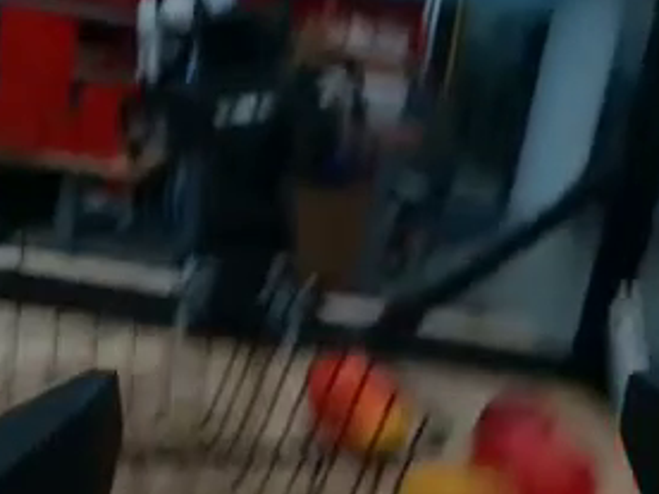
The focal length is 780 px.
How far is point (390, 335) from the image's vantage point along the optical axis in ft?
2.565

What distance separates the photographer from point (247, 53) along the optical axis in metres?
0.605

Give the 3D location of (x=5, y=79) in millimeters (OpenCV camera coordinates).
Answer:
(-907, -467, 2159)

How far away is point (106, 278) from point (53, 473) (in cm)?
75.6

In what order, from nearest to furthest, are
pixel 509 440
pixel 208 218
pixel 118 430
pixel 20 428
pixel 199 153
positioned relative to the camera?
pixel 20 428 → pixel 118 430 → pixel 509 440 → pixel 199 153 → pixel 208 218

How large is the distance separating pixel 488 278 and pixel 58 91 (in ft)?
5.774

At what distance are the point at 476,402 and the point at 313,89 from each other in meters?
0.325

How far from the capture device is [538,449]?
46.1 cm

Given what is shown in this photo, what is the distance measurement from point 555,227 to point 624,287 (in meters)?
0.094

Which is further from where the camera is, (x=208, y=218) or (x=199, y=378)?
(x=208, y=218)

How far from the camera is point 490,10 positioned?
4.473 m

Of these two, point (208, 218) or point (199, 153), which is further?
point (208, 218)

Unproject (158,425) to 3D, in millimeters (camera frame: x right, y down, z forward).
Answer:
(-120, 126, 536)

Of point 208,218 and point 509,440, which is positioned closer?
point 509,440

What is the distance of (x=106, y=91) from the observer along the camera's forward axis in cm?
223.6

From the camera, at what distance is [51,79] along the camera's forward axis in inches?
85.88

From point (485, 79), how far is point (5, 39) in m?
3.047

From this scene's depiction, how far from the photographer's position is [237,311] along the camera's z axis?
0.756m

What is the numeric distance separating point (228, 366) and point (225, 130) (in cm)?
21.9

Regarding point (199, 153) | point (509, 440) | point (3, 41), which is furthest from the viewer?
point (3, 41)

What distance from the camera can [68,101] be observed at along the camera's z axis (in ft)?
7.213

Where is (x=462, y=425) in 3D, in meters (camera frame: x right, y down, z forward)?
(0.111, 0.151, 0.647)

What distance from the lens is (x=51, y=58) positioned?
217.4cm
